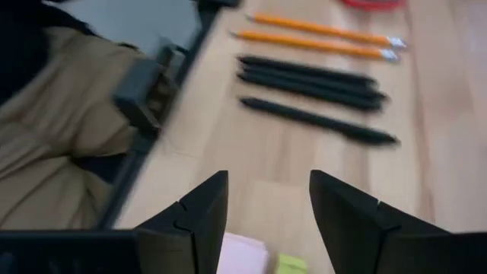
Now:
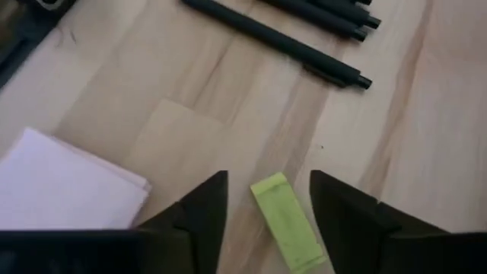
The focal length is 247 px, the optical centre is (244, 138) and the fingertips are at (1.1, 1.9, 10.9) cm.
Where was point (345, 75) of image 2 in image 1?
[376, 137]
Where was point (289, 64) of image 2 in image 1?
[334, 135]
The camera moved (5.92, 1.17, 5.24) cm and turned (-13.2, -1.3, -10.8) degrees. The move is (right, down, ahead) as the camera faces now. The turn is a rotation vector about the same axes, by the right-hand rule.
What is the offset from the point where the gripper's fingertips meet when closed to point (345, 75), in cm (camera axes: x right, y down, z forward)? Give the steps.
Same point in image 1: (376, 137)
Lens distortion: small
Corrected for the turn = (376, 137) rotated by (13.2, 1.3, 10.8) degrees = (389, 105)
Disparity in x = 389 − 345 = 44 px
Pixels from centre = 389 − 244 = 145 px
Depth = (focal length × move right − pixels from centre × move ahead) / disparity = (247 × 5.92 − 145 × 5.24) / 44 = (1462.24 − 759.8) / 44 = 702.44 / 44 = 16.0 cm
Right of the camera = (x − centre x) × depth / focal length = (345 − 244) × 16.0 / 247 = 6.5 cm
Down from the camera = (y − centre y) × depth / focal length = (75 − 138) × 16.0 / 247 = -4.1 cm
Offset = (right, down, depth) − fingertips = (6.5, -4.1, 16.0) − (1.1, 1.9, 10.9) = (5.4, -6.0, 5.1) cm
Would the fingertips close on that exact spot? no
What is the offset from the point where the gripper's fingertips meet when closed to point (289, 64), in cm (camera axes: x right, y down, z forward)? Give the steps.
Same point in image 1: (334, 135)
Lens distortion: small
Corrected for the turn = (334, 135) rotated by (13.2, 1.3, 10.8) degrees = (347, 95)
Disparity in x = 347 − 289 = 58 px
Pixels from centre = 347 − 244 = 103 px
Depth = (focal length × move right − pixels from centre × move ahead) / disparity = (247 × 5.92 − 103 × 5.24) / 58 = (1462.24 − 539.72) / 58 = 922.52 / 58 = 15.9 cm
Right of the camera = (x − centre x) × depth / focal length = (289 − 244) × 15.9 / 247 = 2.9 cm
Down from the camera = (y − centre y) × depth / focal length = (64 − 138) × 15.9 / 247 = -4.8 cm
Offset = (right, down, depth) − fingertips = (2.9, -4.8, 15.9) − (1.1, 1.9, 10.9) = (1.8, -6.7, 5.0) cm
Would the fingertips close on that exact spot? no
